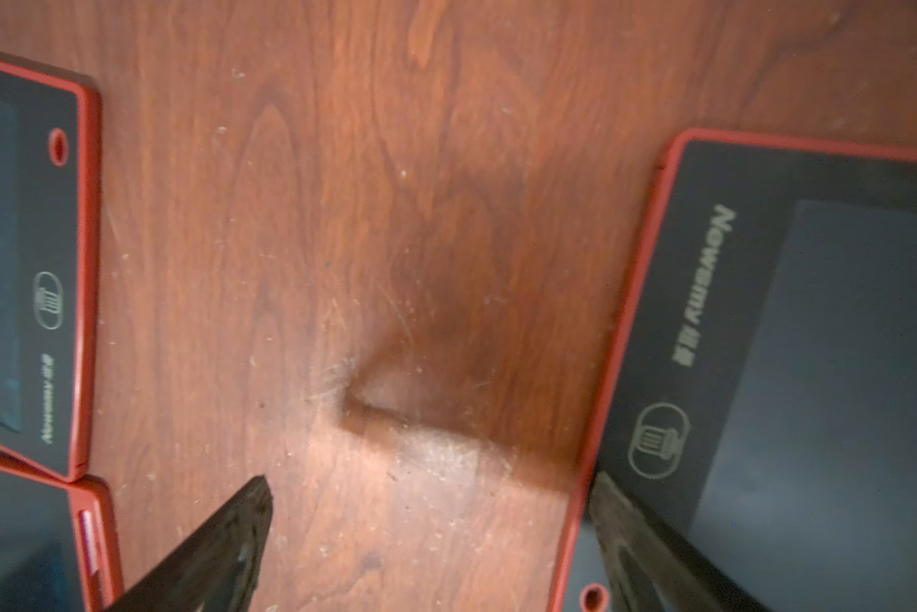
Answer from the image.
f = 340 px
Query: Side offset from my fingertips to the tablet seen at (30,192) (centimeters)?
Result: 14.2 to the left
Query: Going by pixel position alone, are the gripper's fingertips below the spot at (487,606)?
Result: no
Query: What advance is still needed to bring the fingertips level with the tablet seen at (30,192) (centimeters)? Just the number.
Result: 5.8
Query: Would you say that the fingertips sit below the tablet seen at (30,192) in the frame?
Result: yes
